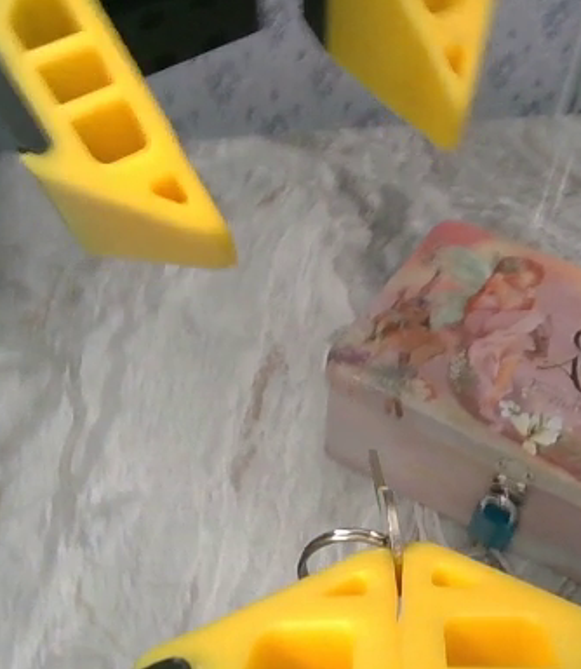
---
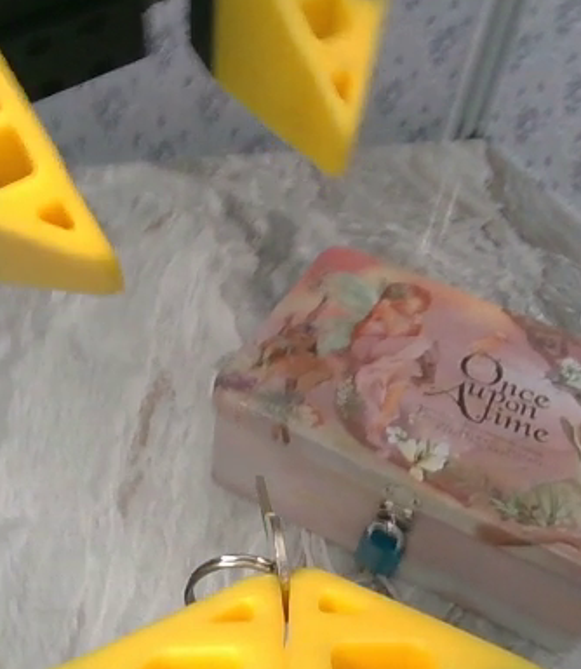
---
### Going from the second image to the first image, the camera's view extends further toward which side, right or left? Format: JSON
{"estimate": "left"}

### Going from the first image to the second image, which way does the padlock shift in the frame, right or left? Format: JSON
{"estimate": "left"}

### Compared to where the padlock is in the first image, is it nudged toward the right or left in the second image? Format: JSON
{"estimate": "left"}

